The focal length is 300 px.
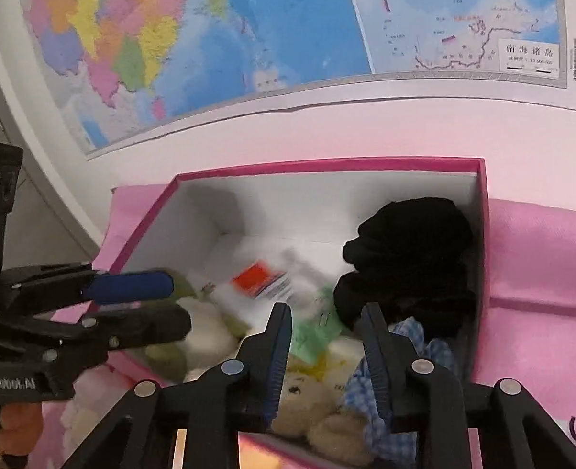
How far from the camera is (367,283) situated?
19.6cm

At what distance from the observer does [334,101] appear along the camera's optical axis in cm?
20.7

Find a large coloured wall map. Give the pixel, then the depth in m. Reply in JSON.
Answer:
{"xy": [248, 4], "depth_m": 0.173}

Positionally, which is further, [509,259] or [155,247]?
[155,247]

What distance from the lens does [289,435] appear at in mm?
127

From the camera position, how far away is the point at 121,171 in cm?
54.6

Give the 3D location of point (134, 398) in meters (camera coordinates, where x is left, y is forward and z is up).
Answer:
(0.044, 0.064, -0.044)

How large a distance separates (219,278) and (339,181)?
16.8 centimetres

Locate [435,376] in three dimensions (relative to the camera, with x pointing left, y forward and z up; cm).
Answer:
(-3.9, 6.7, -3.9)

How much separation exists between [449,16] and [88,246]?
5.294 ft

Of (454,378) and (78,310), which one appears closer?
(454,378)

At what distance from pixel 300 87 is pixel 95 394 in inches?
13.43

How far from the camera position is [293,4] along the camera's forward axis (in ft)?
0.523

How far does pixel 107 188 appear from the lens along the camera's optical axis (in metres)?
0.694

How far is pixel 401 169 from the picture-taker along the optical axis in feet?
0.566

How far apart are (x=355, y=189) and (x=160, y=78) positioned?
0.257m

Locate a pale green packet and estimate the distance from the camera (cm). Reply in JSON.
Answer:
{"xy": [319, 325], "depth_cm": 19.6}

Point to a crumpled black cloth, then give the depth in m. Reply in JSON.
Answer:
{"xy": [411, 262], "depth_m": 0.182}

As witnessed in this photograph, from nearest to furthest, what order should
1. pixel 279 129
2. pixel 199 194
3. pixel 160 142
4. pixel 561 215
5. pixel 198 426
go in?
1. pixel 198 426
2. pixel 561 215
3. pixel 279 129
4. pixel 199 194
5. pixel 160 142

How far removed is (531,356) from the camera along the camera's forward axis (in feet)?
0.450
